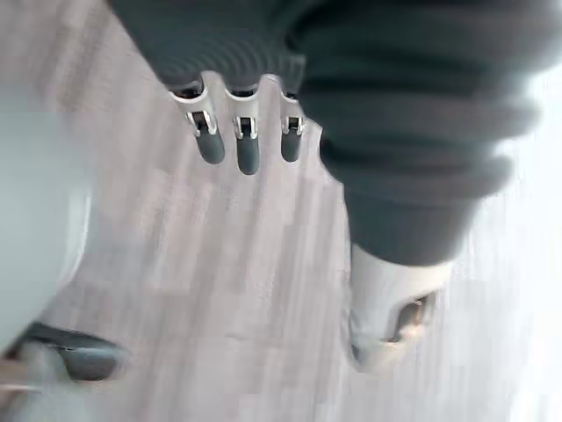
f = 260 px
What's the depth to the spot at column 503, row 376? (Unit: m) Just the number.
1.157
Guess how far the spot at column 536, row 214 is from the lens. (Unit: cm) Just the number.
117.7
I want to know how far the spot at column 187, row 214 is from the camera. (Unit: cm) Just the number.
56.7
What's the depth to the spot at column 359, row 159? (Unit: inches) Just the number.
2.7
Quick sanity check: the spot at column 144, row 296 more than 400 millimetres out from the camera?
Yes.
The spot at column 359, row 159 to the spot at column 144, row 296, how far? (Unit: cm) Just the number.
57.0
